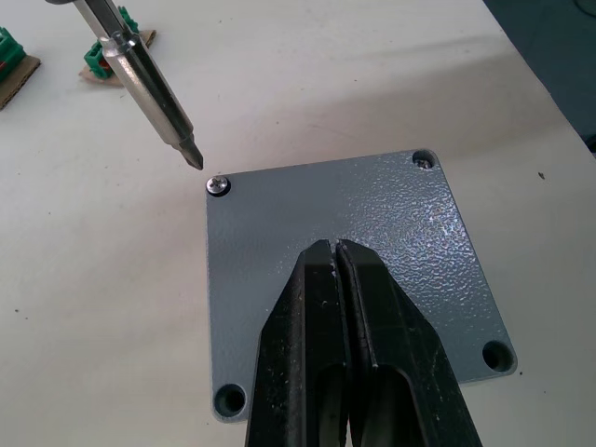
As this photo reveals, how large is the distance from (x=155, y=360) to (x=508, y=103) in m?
0.222

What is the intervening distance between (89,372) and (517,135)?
0.232 m

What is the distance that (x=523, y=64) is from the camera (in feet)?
0.714

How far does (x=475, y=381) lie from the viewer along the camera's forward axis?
85 millimetres

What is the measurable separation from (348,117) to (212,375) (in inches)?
6.15

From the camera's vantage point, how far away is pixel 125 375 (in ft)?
0.470

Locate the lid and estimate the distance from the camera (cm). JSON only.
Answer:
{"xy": [392, 223], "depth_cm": 10.5}

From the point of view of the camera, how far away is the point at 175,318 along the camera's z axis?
0.153m

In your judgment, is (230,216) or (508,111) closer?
(230,216)

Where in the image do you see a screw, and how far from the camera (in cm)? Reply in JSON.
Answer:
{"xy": [217, 185], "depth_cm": 11.0}

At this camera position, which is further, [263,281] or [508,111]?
[508,111]

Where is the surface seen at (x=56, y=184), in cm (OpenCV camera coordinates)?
(-12.8, -2.0, 19.1)

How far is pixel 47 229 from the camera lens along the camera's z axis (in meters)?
0.178

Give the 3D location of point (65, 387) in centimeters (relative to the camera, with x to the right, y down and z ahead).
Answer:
(-9.3, 6.6, 14.3)

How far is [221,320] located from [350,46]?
200 mm

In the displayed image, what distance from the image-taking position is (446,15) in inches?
9.53

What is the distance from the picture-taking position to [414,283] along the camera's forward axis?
0.315 ft

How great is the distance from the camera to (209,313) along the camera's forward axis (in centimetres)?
9.4

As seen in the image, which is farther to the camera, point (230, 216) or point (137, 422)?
point (137, 422)
